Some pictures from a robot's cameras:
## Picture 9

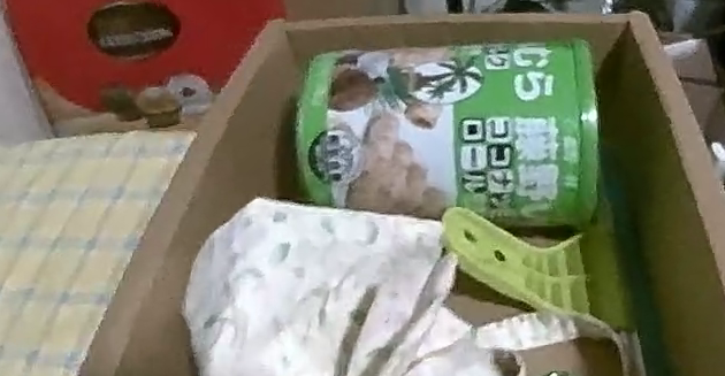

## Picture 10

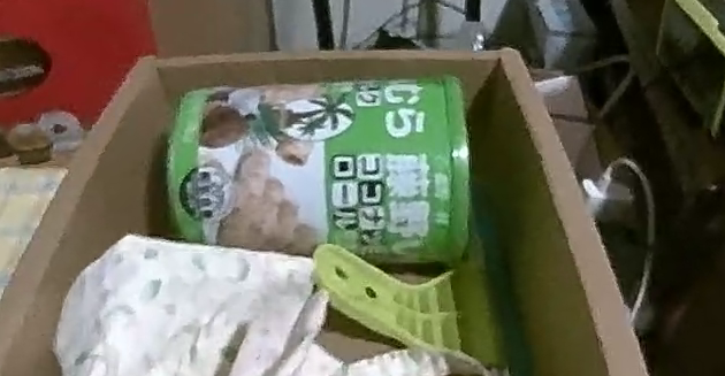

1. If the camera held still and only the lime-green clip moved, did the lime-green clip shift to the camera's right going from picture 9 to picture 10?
no
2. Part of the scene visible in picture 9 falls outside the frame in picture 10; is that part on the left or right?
left
